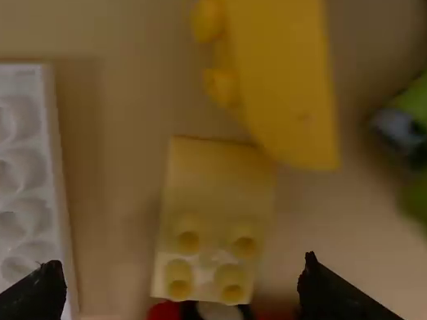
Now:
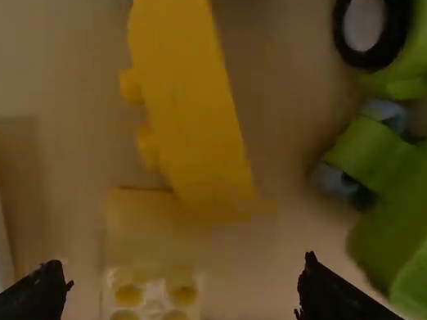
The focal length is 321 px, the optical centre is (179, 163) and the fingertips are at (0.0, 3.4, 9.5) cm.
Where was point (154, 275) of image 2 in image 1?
[213, 223]
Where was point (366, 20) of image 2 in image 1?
out of view
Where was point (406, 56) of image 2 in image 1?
out of view
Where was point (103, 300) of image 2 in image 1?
[159, 247]
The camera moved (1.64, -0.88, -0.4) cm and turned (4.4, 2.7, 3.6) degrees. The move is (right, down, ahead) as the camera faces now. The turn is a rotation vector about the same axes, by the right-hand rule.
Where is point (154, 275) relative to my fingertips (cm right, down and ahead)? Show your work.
Match in image 1: (213, 223)
Lens distortion: small
With the camera's turn undone = (213, 223) rotated by (-4.4, -2.7, -3.6) degrees = (203, 247)
Parallax in x = 203 - 154 = 49 px
Pixels from centre = 203 - 179 = 24 px
Depth = (focal length * move right - pixels from centre * move ahead) / parallax = (321 * 1.64 - 24 * (-0.4)) / 49 = (526.44 - (-9.6)) / 49 = 536.04 / 49 = 10.9 cm
Right of the camera = (x - centre x) * depth / focal length = (154 - 179) * 10.9 / 321 = -0.8 cm
Down from the camera = (y - centre y) * depth / focal length = (275 - 163) * 10.9 / 321 = 3.8 cm
Offset = (right, down, depth) - fingertips = (-0.8, 3.8, 10.9) - (0.0, 3.4, 9.5) = (-0.8, 0.4, 1.4) cm
Between the fingers? maybe
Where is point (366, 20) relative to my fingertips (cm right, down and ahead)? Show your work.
Match in image 1: out of view, so can't triangulate
Estimated depth: about 9.4 cm
Right of the camera = (x - centre x) * depth / focal length = (366 - 179) * 9.4 / 321 = 5.5 cm
Down from the camera = (y - centre y) * depth / focal length = (20 - 163) * 9.4 / 321 = -4.2 cm
Offset = (right, down, depth) - fingertips = (5.5, -4.2, 9.4) - (0.0, 3.4, 9.5) = (5.5, -7.6, -0.1) cm
Between the fingers? no
